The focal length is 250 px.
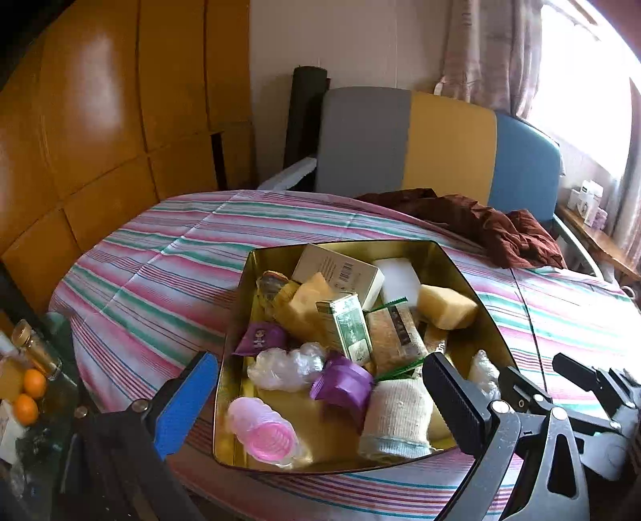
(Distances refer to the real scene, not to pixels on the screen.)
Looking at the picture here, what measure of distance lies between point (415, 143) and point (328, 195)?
0.545m

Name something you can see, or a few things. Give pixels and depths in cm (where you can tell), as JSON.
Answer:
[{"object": "pink-and-green striped tablecloth", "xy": [160, 277], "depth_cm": 36.7}, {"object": "crumpled dark red cloth", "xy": [477, 225], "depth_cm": 40.1}, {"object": "glass bottle", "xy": [38, 353]}]

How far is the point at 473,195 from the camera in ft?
2.656

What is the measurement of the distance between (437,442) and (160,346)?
332mm

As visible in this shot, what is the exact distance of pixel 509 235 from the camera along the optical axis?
372 millimetres

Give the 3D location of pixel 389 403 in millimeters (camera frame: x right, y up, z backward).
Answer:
(53, -93, -164)

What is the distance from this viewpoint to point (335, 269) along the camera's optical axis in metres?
0.280

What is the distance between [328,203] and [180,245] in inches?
13.49

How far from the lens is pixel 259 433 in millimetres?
133

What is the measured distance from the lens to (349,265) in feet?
0.899

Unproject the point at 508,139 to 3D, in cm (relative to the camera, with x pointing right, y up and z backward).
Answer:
(77.3, 57.7, -65.1)

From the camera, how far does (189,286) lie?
34.9 centimetres

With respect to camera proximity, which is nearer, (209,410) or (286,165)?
(209,410)

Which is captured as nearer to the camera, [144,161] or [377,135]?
[144,161]

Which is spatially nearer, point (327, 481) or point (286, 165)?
point (327, 481)

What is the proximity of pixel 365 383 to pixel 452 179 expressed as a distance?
931 mm

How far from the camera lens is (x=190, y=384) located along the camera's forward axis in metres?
0.081

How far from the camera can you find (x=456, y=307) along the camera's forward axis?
0.233m
